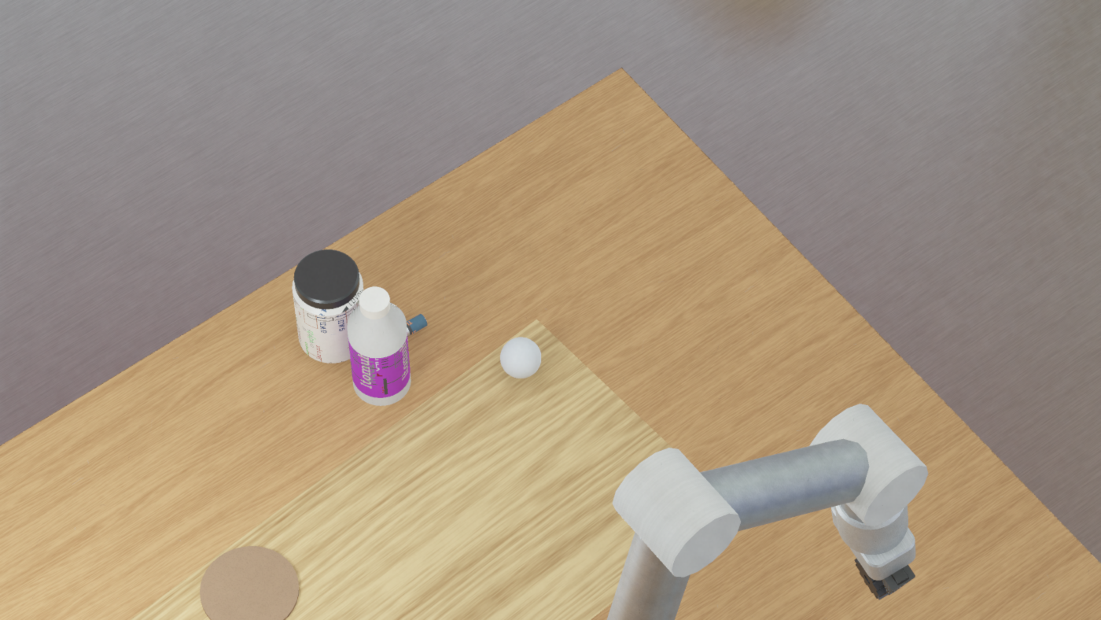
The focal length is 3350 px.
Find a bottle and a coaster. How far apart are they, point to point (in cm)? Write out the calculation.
Bottle: pixel (378, 348), depth ≈ 331.8 cm
Coaster: pixel (249, 585), depth ≈ 328.8 cm
Gap across the image ≈ 26.4 cm
Depth gap = 331.8 − 328.8 = 3.0 cm
Straight-line distance = √(gap across the image² + depth gap²) = √(26.4² + 3.0²) = 26.6 cm
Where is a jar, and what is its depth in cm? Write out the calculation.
Position in the image: (325, 303)
Edge pixels: (293, 300), (353, 310)
Size in pixels = √((353 − 293)² + (310 − 300)²) = 61 px
Physical size ≈ 6.1 cm
Distance from the camera = focal length × physical size ÷ size in pixels = 3350 × 6.1 ÷ 61 = 335.0 cm
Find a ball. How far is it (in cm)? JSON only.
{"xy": [521, 357], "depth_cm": 339.1}
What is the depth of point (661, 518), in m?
2.698
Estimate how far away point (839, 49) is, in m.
4.699
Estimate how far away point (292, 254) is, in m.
4.514
